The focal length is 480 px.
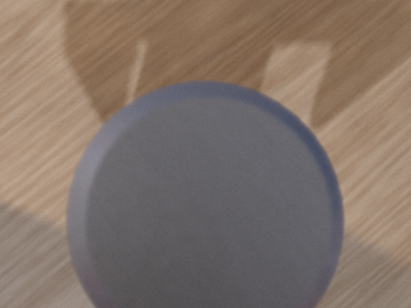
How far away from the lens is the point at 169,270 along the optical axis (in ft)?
0.280

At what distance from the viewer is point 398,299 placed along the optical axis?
231mm

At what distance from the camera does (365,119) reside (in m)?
0.237

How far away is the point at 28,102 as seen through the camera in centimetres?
21.5

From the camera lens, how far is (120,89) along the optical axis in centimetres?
22.1

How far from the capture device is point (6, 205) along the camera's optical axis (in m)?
0.209

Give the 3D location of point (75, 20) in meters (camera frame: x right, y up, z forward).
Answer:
(-0.060, 0.062, 0.221)

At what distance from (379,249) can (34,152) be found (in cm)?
16.5

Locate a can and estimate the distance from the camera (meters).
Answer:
[205, 221], 0.087 meters

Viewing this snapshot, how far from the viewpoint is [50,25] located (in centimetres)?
21.9

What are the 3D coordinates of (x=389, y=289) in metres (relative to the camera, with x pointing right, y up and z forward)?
(0.085, -0.063, 0.231)

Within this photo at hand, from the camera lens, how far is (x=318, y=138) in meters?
0.233
